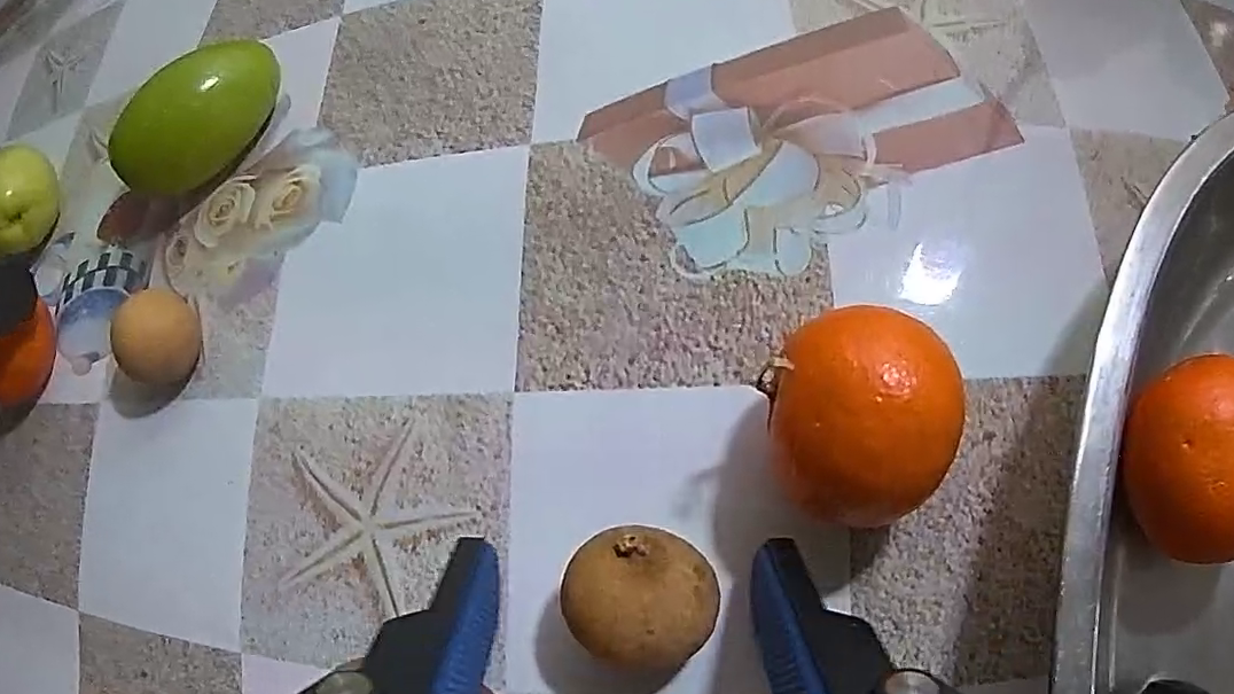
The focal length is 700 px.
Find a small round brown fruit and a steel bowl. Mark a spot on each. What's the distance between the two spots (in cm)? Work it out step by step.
Small round brown fruit: at (640, 613), depth ≈ 10.7 cm
Steel bowl: at (1116, 321), depth ≈ 9.6 cm
Gap across the image ≈ 9.3 cm
Depth gap = 10.7 - 9.6 = 1.1 cm
Straight-line distance = √(gap across the image² + depth gap²) = √(9.3² + 1.1²) = 9.4 cm
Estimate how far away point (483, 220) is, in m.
0.157
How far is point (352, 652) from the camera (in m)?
0.134
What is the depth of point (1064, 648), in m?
0.084
